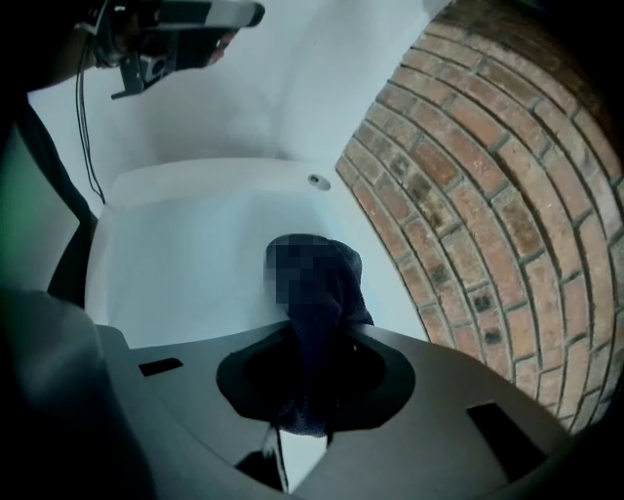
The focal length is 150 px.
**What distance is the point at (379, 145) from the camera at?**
approx. 30.5 cm

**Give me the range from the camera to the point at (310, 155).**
approx. 39.5 cm

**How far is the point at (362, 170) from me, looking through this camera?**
approx. 36.9 cm

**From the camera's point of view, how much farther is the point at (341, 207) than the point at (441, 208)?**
approx. 13.8 cm

